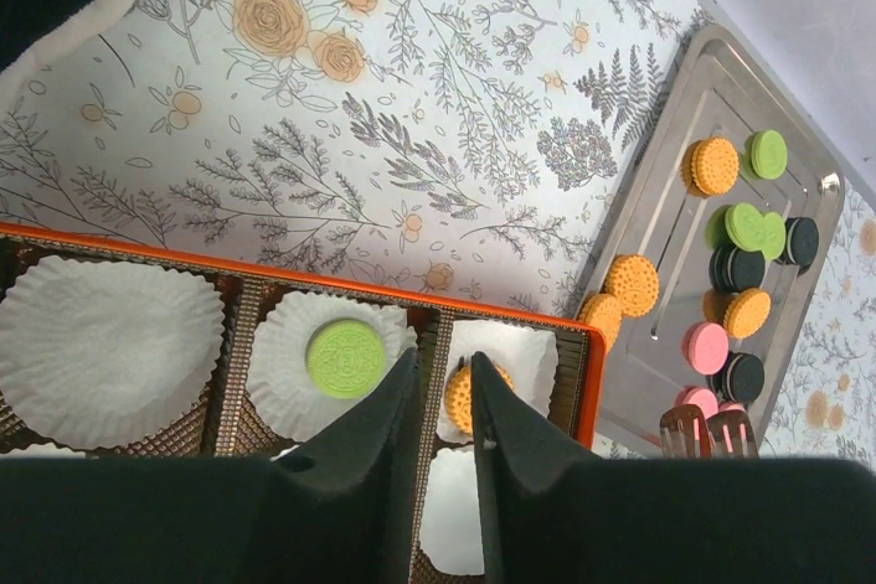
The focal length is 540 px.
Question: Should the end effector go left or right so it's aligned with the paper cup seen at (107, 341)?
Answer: Left.

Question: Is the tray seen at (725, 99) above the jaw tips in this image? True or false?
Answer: True.

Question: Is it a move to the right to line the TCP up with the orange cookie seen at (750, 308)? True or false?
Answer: True.

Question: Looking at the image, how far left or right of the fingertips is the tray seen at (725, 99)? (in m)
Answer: Right by 0.238 meters.

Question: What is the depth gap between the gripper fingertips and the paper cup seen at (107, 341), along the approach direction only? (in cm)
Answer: 6.5 centimeters.

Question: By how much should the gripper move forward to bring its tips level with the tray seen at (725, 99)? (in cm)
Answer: 34.6 centimeters.

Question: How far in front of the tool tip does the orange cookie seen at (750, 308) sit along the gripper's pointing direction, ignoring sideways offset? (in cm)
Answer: 20.5 centimeters.

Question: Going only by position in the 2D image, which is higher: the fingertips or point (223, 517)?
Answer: The fingertips.

